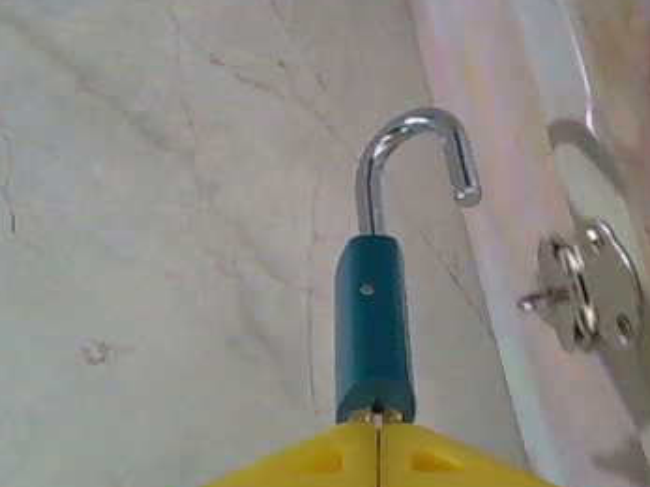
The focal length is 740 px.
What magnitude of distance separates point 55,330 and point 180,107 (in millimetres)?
65

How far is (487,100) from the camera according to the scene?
0.164 metres

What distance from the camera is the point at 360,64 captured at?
20.7cm

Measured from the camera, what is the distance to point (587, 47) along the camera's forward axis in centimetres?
12.0

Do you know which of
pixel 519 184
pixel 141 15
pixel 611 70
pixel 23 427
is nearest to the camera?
pixel 611 70

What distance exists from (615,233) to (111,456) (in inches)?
5.04

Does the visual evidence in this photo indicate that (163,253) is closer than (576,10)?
No

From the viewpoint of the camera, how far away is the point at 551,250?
143mm

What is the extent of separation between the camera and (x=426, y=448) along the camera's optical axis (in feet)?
0.278

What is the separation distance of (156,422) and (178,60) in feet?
0.311

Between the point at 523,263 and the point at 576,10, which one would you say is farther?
the point at 523,263

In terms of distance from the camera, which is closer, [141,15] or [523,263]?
[523,263]

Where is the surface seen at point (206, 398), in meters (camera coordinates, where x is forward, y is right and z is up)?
(0.188, -0.029, -0.038)

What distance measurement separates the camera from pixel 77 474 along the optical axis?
0.181m

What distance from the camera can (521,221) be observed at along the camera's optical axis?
0.161m

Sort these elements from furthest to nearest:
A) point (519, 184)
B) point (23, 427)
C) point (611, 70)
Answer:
point (23, 427) → point (519, 184) → point (611, 70)

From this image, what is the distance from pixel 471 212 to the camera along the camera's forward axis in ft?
0.653

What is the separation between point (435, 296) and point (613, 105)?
3.53 inches

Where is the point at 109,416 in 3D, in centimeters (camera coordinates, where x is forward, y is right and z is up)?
(18.4, -5.2, -4.2)

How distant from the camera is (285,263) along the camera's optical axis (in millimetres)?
195

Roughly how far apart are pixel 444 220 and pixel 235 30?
79 mm

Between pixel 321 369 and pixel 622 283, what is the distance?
0.295 ft

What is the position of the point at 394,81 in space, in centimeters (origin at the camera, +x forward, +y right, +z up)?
(20.7, 2.0, 4.7)
